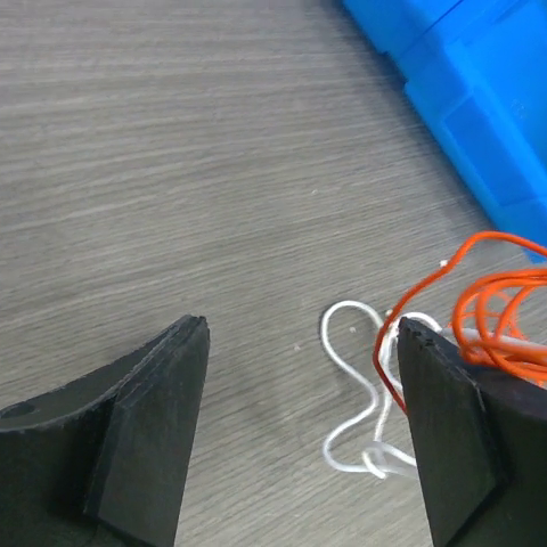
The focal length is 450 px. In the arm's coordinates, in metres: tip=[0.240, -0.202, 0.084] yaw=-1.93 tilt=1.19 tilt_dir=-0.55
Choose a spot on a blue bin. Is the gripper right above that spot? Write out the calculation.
Blue bin: pixel (520, 84)
Spot straight below the gripper: (238, 350)
Gap right in the picture: about 0.214 m
Gap up in the picture: about 0.213 m
Picture right, in the arm's axes = (cos(yaw), sin(yaw)) = (cos(-1.93), sin(-1.93)) = (-0.352, -0.936)
Picture up, in the arm's axes = (-sin(yaw), cos(yaw)) = (0.936, -0.352)
Move = gap right * picture right + gap up * picture up = 0.214 * (-0.352, -0.936) + 0.213 * (0.936, -0.352) = (0.124, -0.275) m
Target = tip + move = (0.240, -0.202) + (0.124, -0.275) = (0.364, -0.477) m
Distance to move = sqrt(0.124^2 + (-0.275)^2) = 0.302 m
Lined up (within 0.02 m)? 0.302 >= 0.02, so no
